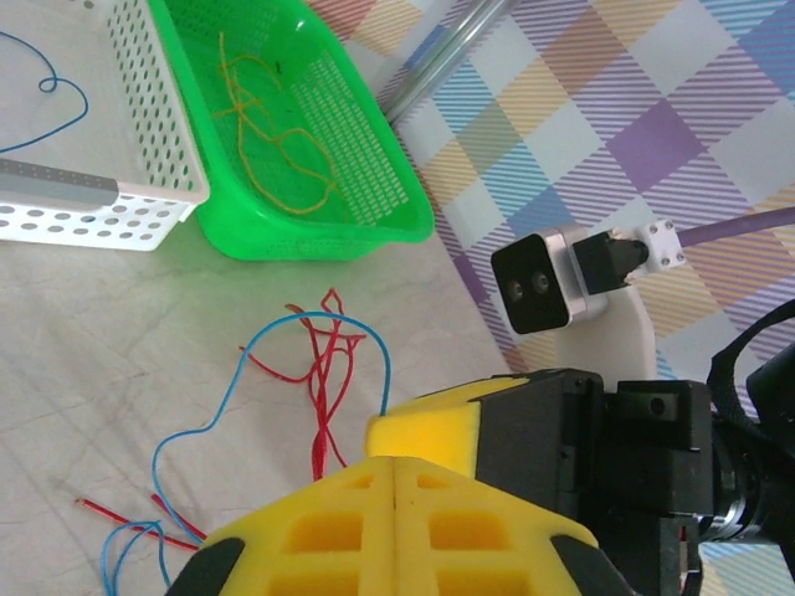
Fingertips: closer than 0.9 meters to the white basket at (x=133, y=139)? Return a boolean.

True

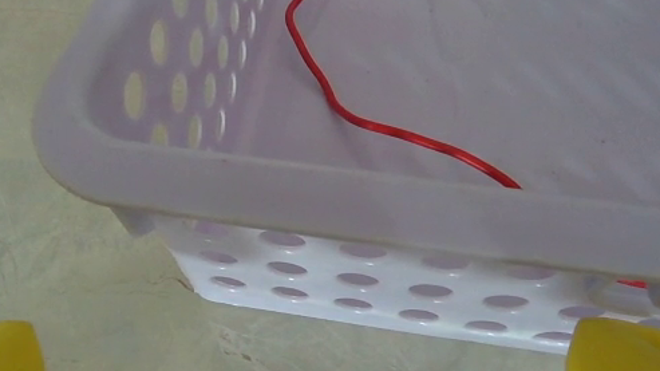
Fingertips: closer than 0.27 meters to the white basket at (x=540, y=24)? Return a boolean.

True

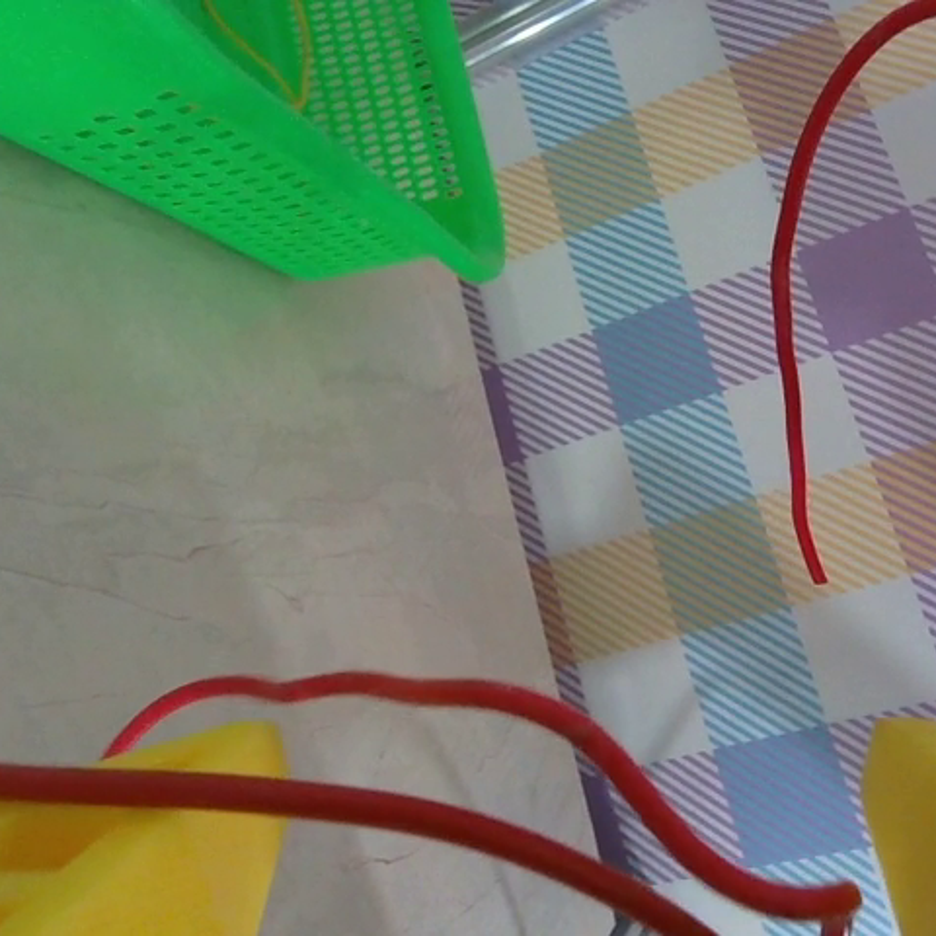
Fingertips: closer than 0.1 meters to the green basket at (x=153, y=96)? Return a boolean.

False

